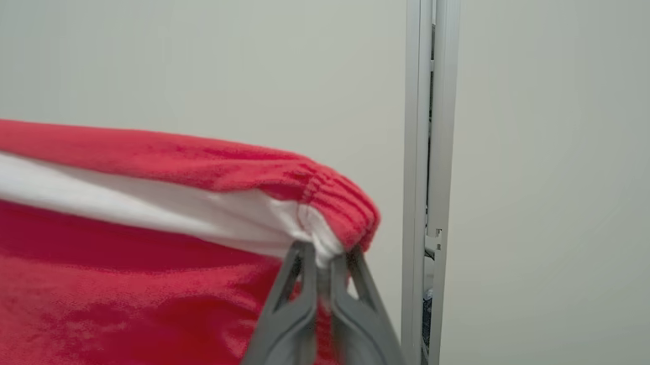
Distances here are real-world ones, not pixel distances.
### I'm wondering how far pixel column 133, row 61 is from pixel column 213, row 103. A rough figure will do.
0.18 m

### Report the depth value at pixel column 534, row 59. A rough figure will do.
0.57 m

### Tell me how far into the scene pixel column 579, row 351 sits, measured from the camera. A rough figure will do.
0.60 m

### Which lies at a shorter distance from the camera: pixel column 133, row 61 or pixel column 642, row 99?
Pixel column 642, row 99

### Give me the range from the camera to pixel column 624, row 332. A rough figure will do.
0.58 m

